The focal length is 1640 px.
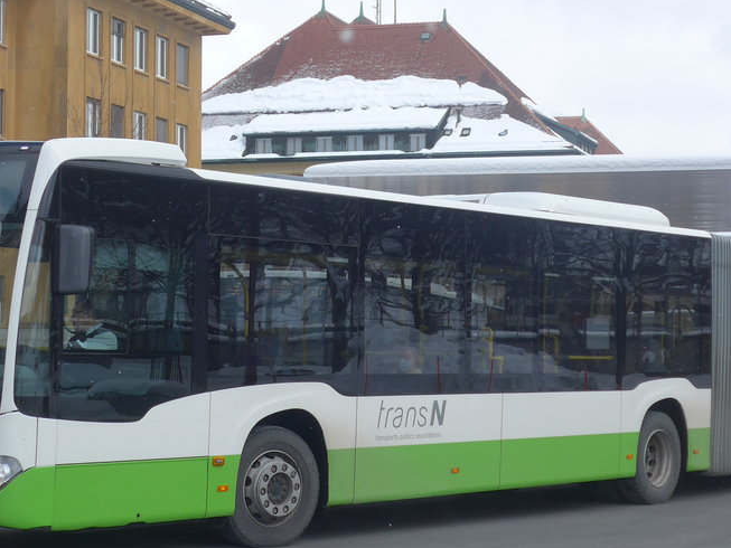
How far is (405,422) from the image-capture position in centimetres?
1261

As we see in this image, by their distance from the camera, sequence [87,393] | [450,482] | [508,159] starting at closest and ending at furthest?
[87,393], [450,482], [508,159]

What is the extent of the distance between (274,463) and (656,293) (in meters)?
5.60

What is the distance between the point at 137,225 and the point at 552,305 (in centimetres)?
492

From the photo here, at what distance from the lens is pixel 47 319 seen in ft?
33.0

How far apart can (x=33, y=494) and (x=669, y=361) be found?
7.83 metres

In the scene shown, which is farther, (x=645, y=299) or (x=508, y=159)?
(x=508, y=159)

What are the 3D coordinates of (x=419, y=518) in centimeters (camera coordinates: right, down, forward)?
(46, 211, 1416)

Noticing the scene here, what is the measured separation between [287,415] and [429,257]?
2.00 m

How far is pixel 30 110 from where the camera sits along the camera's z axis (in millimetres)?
51335

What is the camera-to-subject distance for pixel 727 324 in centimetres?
1692

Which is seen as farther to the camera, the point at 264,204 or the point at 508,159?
the point at 508,159

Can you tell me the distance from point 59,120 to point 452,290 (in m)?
39.9

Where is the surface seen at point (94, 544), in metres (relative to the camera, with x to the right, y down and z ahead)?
(-1.95, 1.94, 11.76)

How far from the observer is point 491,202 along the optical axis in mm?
14280

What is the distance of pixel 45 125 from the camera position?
51287 millimetres

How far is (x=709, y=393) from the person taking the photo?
54.4ft

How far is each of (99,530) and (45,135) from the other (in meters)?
39.0

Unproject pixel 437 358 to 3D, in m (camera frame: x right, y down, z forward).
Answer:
(0.57, 0.67, 13.03)

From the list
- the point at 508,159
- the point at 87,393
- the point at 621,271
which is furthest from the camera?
the point at 508,159

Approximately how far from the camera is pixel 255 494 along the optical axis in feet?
37.7

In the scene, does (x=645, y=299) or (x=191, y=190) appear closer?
(x=191, y=190)

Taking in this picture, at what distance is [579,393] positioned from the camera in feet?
48.1
